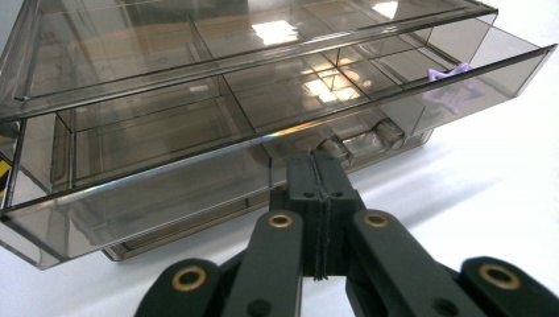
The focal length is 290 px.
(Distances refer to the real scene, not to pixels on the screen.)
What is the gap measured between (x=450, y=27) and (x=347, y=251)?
172 mm

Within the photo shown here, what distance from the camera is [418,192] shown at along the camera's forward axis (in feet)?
0.67

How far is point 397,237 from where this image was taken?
0.215 ft

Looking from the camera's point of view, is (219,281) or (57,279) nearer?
(219,281)

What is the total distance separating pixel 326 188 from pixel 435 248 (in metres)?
0.13

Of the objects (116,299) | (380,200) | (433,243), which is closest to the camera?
(116,299)

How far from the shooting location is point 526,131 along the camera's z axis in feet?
0.81

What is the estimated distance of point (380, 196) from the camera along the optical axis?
200mm

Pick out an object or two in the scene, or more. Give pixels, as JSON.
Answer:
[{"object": "drawer", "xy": [277, 155]}, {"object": "smoky clear box", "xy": [198, 112]}]

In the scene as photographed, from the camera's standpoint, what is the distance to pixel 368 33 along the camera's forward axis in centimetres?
12.7

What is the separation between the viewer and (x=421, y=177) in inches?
8.36

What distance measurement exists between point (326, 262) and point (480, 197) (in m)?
0.18

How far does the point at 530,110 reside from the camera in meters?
0.27

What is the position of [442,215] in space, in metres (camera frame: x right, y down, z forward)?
(0.109, 0.038, 0.191)

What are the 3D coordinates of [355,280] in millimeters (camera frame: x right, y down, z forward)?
(20, 32, 75)

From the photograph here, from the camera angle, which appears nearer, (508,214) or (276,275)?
(276,275)

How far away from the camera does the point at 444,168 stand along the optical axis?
21.8cm

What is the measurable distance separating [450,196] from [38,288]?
26.1cm
